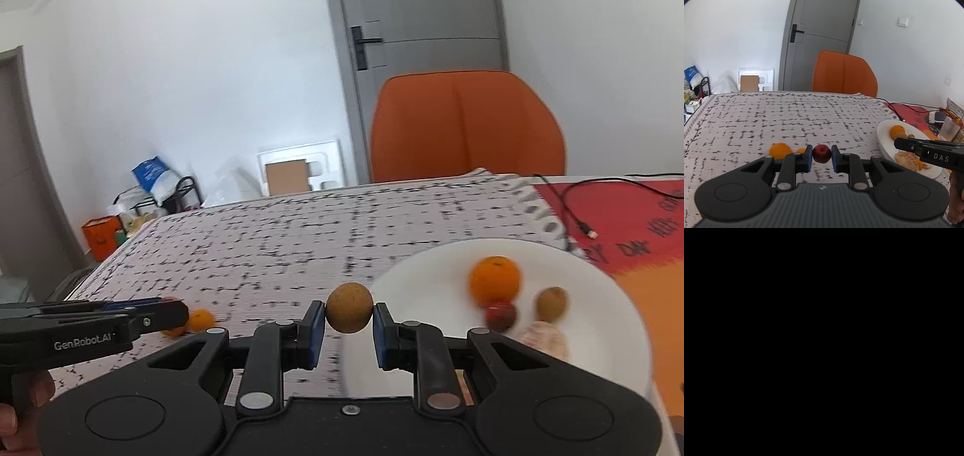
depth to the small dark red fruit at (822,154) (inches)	5.2
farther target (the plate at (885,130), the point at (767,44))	point at (767,44)
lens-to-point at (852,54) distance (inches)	60.5
